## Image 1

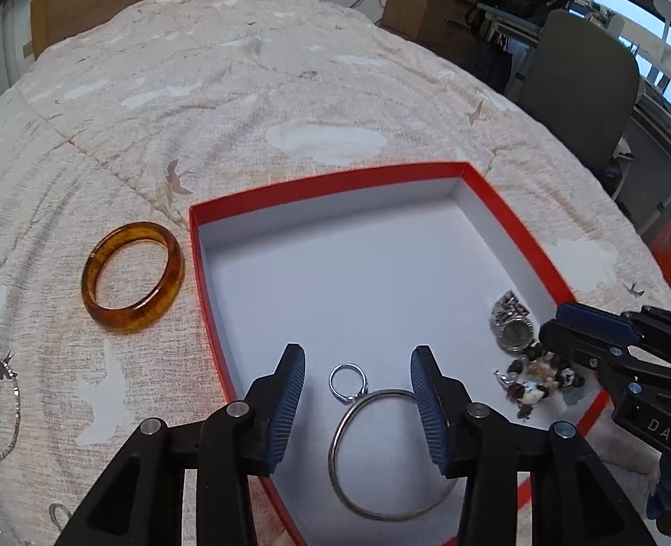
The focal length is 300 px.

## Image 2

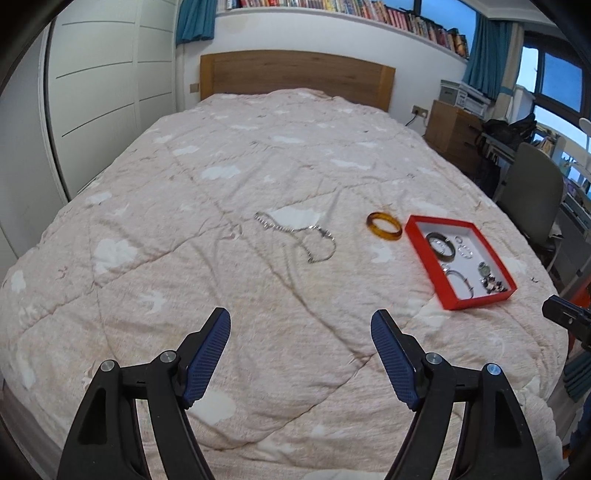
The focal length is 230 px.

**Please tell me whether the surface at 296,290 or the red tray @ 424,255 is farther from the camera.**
The red tray @ 424,255

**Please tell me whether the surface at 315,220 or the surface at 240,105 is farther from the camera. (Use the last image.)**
The surface at 240,105

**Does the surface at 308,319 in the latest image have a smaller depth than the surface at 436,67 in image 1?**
Yes

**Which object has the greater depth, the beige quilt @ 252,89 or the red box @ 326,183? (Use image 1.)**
The beige quilt

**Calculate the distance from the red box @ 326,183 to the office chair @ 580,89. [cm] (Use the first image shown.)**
Roughly 96.8cm

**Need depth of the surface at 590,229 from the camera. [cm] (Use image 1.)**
Roughly 23.4cm

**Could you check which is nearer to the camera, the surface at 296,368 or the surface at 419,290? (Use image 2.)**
The surface at 296,368

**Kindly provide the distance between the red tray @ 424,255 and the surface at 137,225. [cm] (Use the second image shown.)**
Roughly 53.1cm

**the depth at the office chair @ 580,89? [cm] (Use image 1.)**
Roughly 54.9cm

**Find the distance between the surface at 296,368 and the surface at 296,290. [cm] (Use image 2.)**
Roughly 10.8cm

